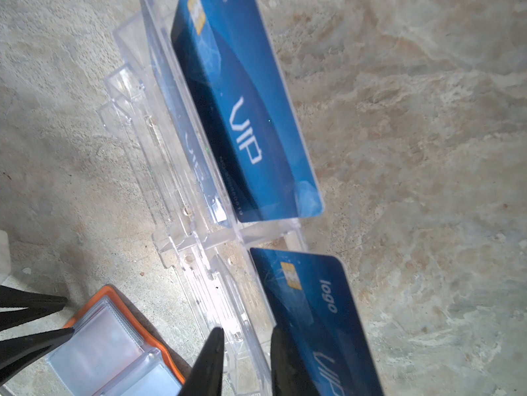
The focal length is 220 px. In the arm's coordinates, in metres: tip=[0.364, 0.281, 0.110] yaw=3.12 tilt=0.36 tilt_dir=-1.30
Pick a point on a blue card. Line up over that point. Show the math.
Blue card: pixel (310, 309)
Going straight down, the gripper lands at: (252, 263)
Offset right in the picture ≈ 0.028 m
Offset up in the picture ≈ 0.017 m, ignoring height (the point only appears below the landing spot because of the viewpoint)
Picture right, in the arm's axes = (cos(yaw), sin(yaw)) = (cos(3.12), sin(3.12)) = (-1.000, 0.022)
Picture up, in the arm's axes = (-sin(yaw), cos(yaw)) = (-0.022, -1.000)
Move = offset right * picture right + offset up * picture up = 0.028 * (-1.000, 0.022) + 0.017 * (-0.022, -1.000) = (-0.028, -0.016) m
Goal = tip + move = (0.364, 0.281) + (-0.028, -0.016) = (0.336, 0.265) m
Distance to move = sqrt((-0.028)^2 + (-0.016)^2) = 0.032 m
Lined up before the move (within 0.02 m)? 0.032 >= 0.02, so no
